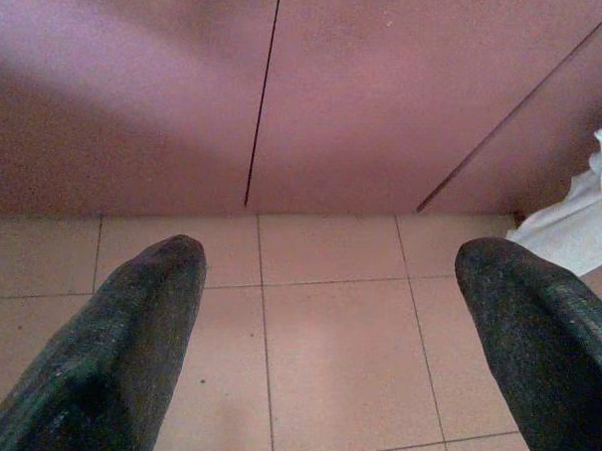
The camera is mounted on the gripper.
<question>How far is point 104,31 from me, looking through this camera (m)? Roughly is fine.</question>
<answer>0.37 m, roughly.</answer>
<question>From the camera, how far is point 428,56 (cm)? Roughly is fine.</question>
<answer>Roughly 44 cm from the viewpoint.</answer>
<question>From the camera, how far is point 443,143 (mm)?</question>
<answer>Close to 615 mm.</answer>
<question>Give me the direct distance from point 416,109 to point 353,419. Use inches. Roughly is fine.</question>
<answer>approx 21 in</answer>
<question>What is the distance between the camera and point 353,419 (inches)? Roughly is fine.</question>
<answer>28 in or so.</answer>
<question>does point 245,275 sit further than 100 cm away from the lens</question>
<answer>no</answer>
